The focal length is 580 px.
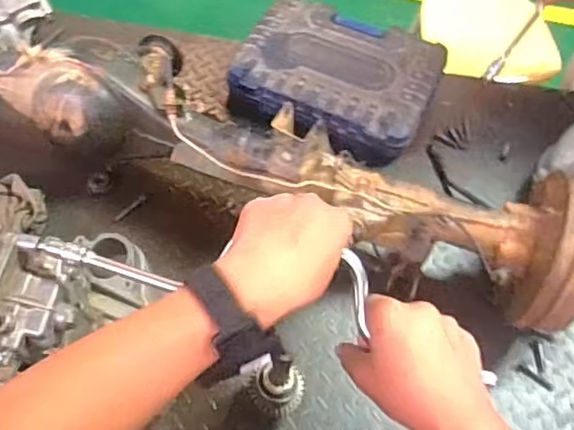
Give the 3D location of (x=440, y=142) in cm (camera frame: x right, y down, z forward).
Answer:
(27.3, -13.5, 110.4)

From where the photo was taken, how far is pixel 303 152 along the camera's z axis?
2.730 feet

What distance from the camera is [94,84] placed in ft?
2.820

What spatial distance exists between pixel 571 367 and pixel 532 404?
9.2 cm

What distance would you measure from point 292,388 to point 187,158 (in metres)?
0.379

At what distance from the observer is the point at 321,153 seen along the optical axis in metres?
0.876

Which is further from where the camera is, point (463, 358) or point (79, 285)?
point (79, 285)

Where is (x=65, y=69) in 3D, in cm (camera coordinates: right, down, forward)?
(-34.5, -22.8, 85.7)

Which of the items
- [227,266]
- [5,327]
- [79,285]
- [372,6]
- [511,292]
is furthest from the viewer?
[372,6]

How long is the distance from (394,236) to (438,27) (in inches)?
36.08

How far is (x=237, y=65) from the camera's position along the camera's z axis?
1079mm

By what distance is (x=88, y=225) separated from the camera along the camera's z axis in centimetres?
98.1

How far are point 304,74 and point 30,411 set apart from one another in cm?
85.4

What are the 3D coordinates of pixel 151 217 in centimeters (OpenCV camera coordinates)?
(-24.1, 0.4, 100.3)

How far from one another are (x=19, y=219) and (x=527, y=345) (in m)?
0.809

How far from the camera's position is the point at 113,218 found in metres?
0.988

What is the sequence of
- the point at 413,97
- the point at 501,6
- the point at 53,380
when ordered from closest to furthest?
1. the point at 53,380
2. the point at 413,97
3. the point at 501,6

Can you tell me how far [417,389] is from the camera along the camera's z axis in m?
0.434

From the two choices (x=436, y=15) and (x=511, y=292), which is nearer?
(x=511, y=292)

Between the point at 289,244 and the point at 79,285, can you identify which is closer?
the point at 289,244

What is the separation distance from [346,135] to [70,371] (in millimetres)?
788

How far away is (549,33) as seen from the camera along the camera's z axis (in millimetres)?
1526

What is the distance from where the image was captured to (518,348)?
94.0 centimetres
